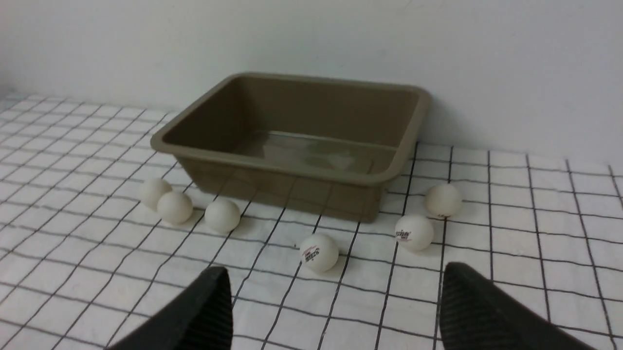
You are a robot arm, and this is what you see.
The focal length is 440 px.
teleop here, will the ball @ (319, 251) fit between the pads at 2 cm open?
no
